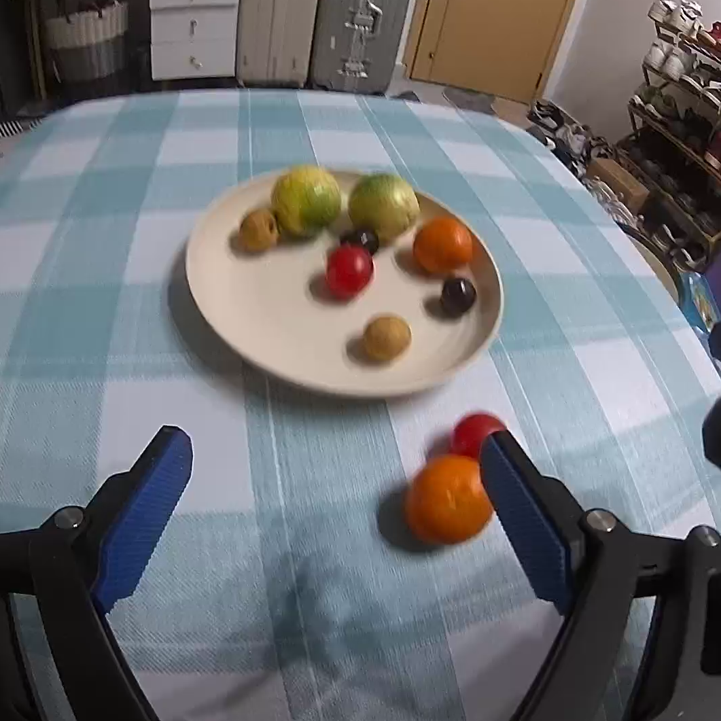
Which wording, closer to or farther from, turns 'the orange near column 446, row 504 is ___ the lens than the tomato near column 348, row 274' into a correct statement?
closer to
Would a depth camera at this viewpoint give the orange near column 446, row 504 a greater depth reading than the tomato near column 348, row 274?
no
